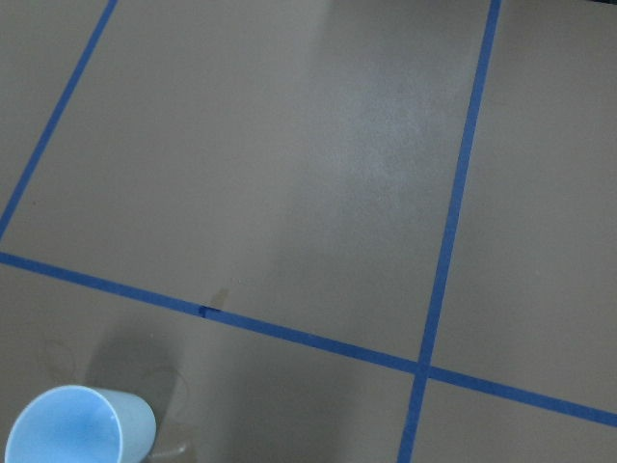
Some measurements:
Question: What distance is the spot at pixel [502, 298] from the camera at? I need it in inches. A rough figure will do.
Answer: 15 in

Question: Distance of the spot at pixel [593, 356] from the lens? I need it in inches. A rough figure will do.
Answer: 14 in

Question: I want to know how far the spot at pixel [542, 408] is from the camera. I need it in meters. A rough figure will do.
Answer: 0.35 m

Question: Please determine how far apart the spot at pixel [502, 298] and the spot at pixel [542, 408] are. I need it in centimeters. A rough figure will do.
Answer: 9 cm

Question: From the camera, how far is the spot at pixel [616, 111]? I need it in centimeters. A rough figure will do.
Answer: 41 cm

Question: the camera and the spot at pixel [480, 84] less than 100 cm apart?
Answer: Yep

